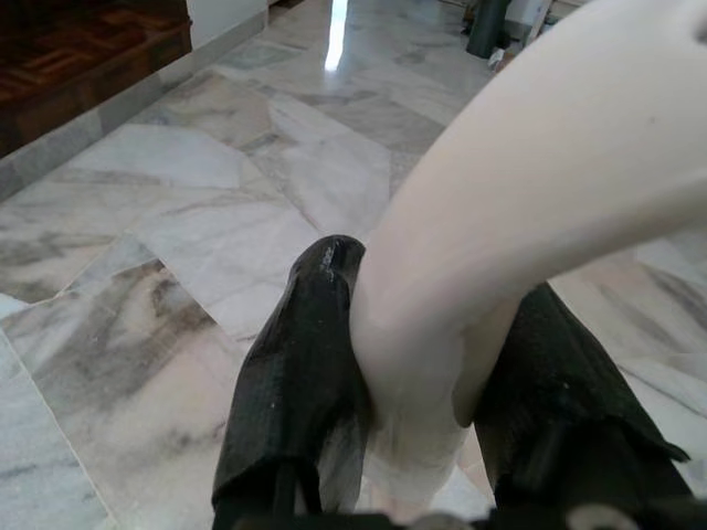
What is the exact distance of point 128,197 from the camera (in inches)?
44.00

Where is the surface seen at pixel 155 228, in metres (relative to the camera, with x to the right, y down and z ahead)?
(-0.474, -0.074, 1.056)

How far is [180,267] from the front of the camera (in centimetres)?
98.8

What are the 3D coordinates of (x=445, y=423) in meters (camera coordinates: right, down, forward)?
(0.015, 0.027, 0.073)

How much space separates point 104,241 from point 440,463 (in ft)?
3.577

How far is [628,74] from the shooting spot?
0.215 ft

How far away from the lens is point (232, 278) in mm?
989

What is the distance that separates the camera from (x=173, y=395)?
80.0 centimetres

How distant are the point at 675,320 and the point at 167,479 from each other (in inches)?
46.52

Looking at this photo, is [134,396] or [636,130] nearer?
[636,130]

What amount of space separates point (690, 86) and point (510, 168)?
0.026 meters

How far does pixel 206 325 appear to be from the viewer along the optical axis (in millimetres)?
900

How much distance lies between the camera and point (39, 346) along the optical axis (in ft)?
2.701

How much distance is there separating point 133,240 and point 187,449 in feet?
1.681

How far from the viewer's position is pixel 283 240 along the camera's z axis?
3.592 feet

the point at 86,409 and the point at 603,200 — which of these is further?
the point at 86,409
